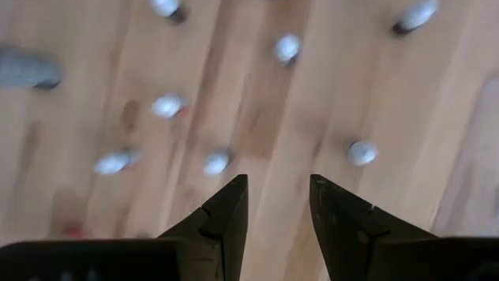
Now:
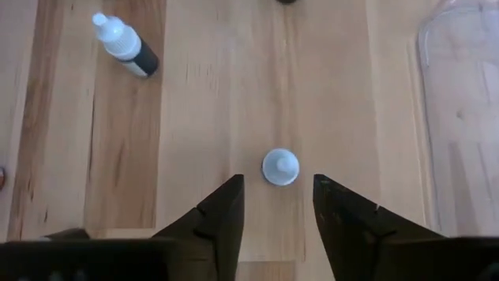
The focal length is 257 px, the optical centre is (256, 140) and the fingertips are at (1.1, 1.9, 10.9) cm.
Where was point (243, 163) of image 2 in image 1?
[331, 148]
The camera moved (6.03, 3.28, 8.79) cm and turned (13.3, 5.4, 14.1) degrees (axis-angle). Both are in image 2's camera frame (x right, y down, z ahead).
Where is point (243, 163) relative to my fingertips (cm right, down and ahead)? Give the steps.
In image 1: (331, 148)
Lens distortion: small
Corrected for the turn = (331, 148) rotated by (-13.3, -5.4, -14.1) degrees = (314, 192)
Parallax in x = 314 - 243 = 71 px
Pixels from centre = 314 - 256 = 58 px
Depth = (focal length * move right - pixels from centre * move ahead) / parallax = (257 * 6.03 - 58 * 8.79) / 71 = (1549.71 - 509.82) / 71 = 1039.89 / 71 = 14.6 cm
Right of the camera = (x - centre x) * depth / focal length = (243 - 256) * 14.6 / 257 = -0.7 cm
Down from the camera = (y - centre y) * depth / focal length = (163 - 140) * 14.6 / 257 = 1.3 cm
Offset = (right, down, depth) - fingertips = (-0.7, 1.3, 14.6) - (1.1, 1.9, 10.9) = (-1.8, -0.6, 3.7) cm
If I closed now, would that point be between the fingertips? no
